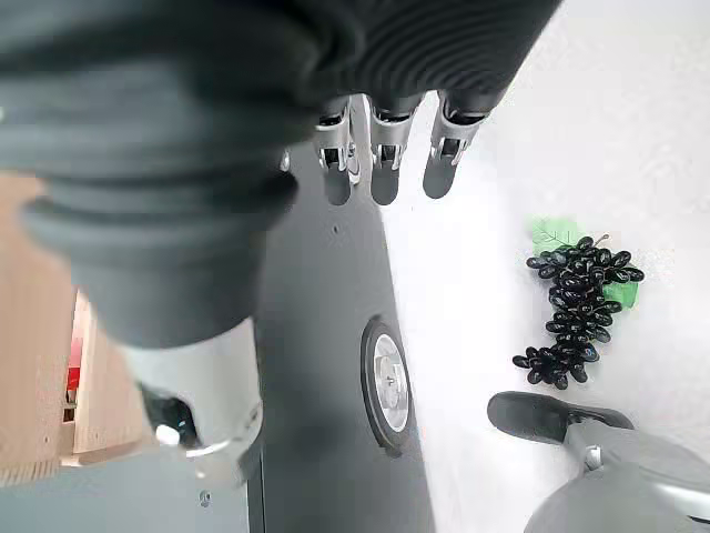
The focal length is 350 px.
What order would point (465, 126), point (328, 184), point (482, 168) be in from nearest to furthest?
1. point (465, 126)
2. point (328, 184)
3. point (482, 168)

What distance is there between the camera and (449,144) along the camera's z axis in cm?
14.3

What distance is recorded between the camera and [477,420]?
528mm

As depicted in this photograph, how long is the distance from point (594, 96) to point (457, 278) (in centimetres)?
35.0

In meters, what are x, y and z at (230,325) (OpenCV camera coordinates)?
(-0.021, 0.008, 0.070)

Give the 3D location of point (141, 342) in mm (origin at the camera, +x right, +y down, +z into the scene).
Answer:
(-36, 11, 65)

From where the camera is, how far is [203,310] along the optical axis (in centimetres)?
6.4

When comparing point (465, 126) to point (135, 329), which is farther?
point (465, 126)

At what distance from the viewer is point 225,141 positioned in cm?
5.0

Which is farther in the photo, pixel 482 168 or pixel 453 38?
pixel 482 168

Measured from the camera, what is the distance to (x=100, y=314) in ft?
0.207

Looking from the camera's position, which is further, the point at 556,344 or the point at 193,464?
the point at 556,344

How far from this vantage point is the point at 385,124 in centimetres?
14.5

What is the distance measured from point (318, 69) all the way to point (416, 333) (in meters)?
0.552

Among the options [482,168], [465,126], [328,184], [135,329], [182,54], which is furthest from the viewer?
[482,168]

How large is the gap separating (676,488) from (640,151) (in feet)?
1.632

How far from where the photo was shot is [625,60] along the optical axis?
0.537 meters

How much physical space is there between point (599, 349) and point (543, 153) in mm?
309

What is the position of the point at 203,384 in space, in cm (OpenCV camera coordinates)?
(-2.8, 2.1, 7.3)

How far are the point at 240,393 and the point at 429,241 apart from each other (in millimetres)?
562

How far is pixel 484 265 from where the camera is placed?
0.564 metres

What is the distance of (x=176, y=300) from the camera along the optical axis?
6.0 centimetres

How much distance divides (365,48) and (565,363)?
540mm
